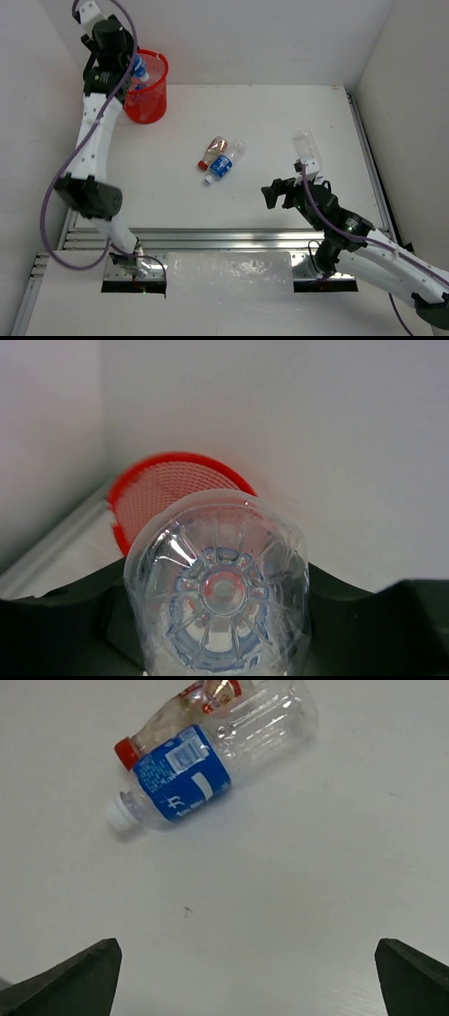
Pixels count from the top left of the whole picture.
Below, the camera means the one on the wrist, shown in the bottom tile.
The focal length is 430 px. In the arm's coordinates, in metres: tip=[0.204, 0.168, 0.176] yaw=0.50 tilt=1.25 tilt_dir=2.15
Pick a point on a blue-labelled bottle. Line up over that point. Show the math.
Blue-labelled bottle: pixel (214, 756)
Where the gripper would land: (309, 1009)
Offset right in the image: about -0.062 m
Offset up in the image: about 0.202 m
Image right, in the arm's axes = (cos(yaw), sin(yaw)) = (cos(0.50), sin(0.50)) = (0.878, 0.479)
Image up, in the arm's axes = (-sin(yaw), cos(yaw)) = (-0.479, 0.878)
Move = offset right * image right + offset up * image up = -0.062 * (0.878, 0.479) + 0.202 * (-0.479, 0.878) = (-0.151, 0.148) m
Goal = tip + move = (0.204, 0.168) + (-0.151, 0.148) = (0.053, 0.316) m
Distance to move = sqrt((-0.151)^2 + 0.148^2) = 0.211 m
Already lined up (within 0.02 m)? 0.211 >= 0.02, so no
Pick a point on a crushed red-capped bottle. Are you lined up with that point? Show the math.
Crushed red-capped bottle: pixel (173, 717)
Where the gripper would land: (309, 1009)
Offset right in the image: about -0.115 m
Offset up in the image: about 0.280 m
Image right, in the arm's axes = (cos(yaw), sin(yaw)) = (cos(0.50), sin(0.50)) = (0.878, 0.479)
Image up, in the arm's axes = (-sin(yaw), cos(yaw)) = (-0.479, 0.878)
Move = offset right * image right + offset up * image up = -0.115 * (0.878, 0.479) + 0.280 * (-0.479, 0.878) = (-0.235, 0.191) m
Goal = tip + move = (0.204, 0.168) + (-0.235, 0.191) = (-0.031, 0.359) m
Distance to move = sqrt((-0.235)^2 + 0.191^2) = 0.303 m
Lined up (within 0.02 m)? 0.303 >= 0.02, so no
